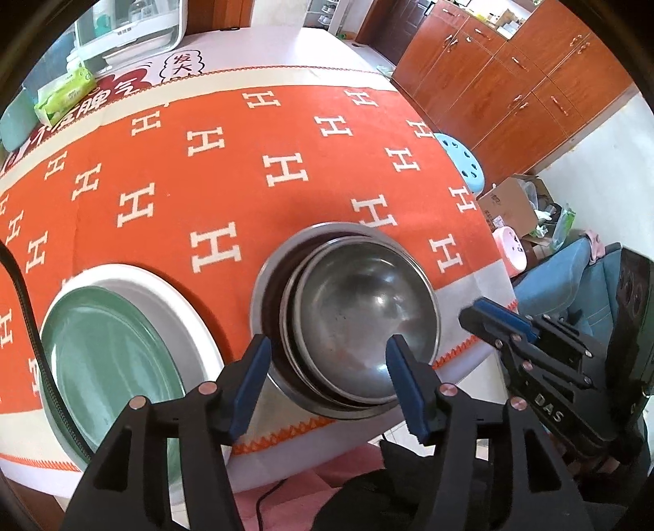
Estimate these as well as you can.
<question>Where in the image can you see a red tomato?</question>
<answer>No red tomato in view, so I can't say.</answer>
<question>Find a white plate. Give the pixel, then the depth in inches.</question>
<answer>(164, 294), 6.9 in</answer>
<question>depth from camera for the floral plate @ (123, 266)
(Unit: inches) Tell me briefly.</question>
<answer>This photo doesn't show any floral plate.</answer>
